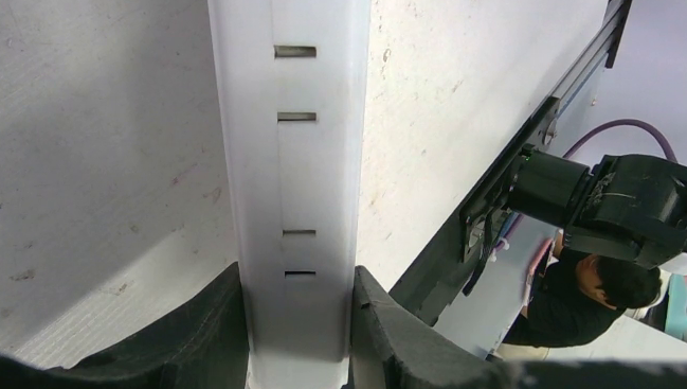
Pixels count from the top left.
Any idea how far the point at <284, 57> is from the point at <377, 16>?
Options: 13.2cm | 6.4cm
13.2cm
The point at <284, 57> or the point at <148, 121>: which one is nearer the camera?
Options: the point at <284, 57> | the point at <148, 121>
the point at <284, 57>
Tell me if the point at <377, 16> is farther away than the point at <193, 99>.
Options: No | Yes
Yes
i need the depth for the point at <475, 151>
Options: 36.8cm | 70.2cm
36.8cm
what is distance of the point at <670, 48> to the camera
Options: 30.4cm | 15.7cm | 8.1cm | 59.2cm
59.2cm
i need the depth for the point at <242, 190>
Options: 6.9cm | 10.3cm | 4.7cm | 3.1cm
10.3cm
